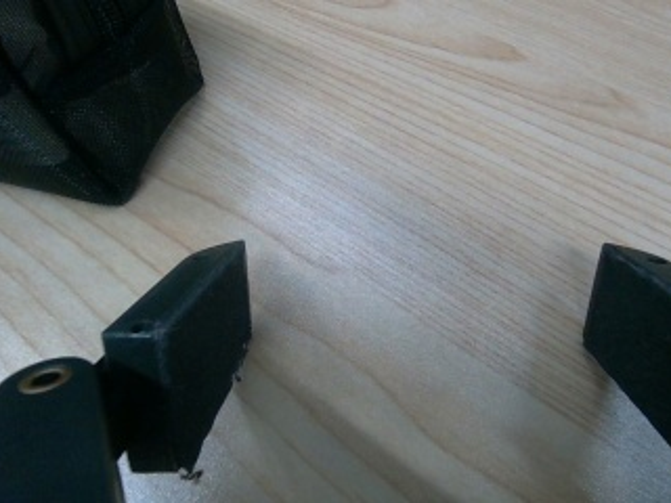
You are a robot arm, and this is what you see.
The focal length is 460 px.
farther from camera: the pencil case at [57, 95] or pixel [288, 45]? pixel [288, 45]
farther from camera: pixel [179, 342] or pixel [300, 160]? pixel [300, 160]
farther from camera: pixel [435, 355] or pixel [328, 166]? pixel [328, 166]
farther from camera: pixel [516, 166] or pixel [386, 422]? pixel [516, 166]
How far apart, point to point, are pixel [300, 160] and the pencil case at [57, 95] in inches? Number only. 2.2
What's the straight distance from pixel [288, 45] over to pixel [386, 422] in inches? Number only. 4.7
